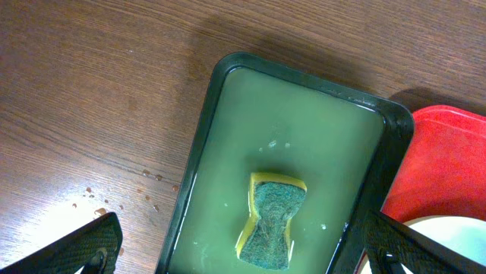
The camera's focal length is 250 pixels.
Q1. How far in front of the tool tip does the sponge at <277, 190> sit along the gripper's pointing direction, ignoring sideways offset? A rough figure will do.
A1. about 12 centimeters

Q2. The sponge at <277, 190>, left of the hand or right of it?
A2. right

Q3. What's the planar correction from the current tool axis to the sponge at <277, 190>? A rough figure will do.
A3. 3 centimeters right; 8 centimeters down

